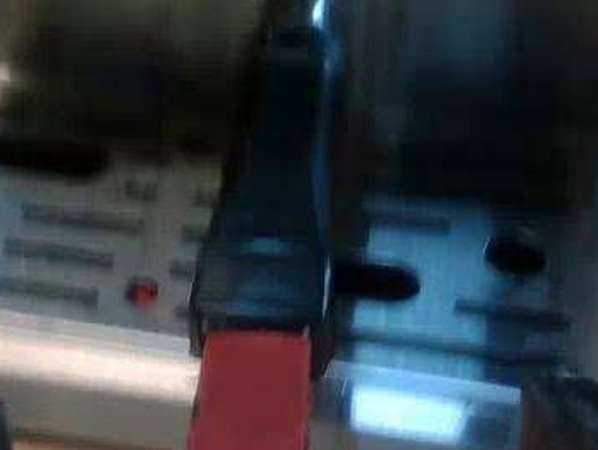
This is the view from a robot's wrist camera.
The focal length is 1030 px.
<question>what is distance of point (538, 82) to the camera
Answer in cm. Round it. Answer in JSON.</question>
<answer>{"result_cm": 35}</answer>
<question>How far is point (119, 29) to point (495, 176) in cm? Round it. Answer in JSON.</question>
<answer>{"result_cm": 14}</answer>
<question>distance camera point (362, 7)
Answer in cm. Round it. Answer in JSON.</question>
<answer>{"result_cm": 34}</answer>
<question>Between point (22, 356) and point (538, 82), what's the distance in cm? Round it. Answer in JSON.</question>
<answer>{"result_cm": 19}</answer>
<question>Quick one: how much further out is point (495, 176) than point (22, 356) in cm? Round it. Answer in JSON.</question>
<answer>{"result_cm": 5}</answer>
